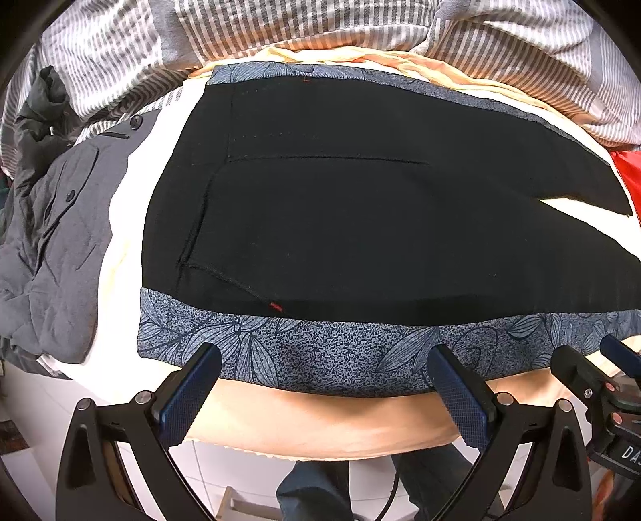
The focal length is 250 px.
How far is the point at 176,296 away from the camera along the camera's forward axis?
0.204 m

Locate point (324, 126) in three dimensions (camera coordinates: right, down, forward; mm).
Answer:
(3, -159, 234)

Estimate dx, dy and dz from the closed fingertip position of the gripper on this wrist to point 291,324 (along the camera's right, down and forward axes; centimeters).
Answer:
(-2.5, 0.7, 6.8)

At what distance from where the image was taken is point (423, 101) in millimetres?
244

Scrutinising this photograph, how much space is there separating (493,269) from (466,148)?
0.496ft

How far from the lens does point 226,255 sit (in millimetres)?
210

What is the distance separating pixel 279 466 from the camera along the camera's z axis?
2.132 feet

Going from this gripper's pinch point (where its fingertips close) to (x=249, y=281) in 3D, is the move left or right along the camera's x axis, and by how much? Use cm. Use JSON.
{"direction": "left", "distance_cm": 6.2}

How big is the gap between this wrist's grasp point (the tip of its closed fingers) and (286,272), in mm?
89

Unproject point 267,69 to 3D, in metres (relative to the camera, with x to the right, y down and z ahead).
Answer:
(-0.077, -0.290, 0.256)

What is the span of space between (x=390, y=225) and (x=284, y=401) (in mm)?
180

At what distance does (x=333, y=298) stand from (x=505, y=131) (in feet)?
1.146

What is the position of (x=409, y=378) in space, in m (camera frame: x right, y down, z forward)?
(0.072, 0.088, 0.184)

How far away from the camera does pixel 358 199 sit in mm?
217

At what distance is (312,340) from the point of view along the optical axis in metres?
0.196

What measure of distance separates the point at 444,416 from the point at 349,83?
0.386 m

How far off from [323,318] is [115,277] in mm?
245

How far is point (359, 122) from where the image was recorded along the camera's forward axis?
23.5 cm

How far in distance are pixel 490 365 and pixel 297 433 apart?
0.185 metres

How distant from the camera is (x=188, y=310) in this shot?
0.664ft

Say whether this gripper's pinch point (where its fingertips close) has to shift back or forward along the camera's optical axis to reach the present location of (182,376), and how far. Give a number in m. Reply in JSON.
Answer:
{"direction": "back", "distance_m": 0.054}

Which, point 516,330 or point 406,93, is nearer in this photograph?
point 516,330

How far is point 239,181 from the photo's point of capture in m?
0.224
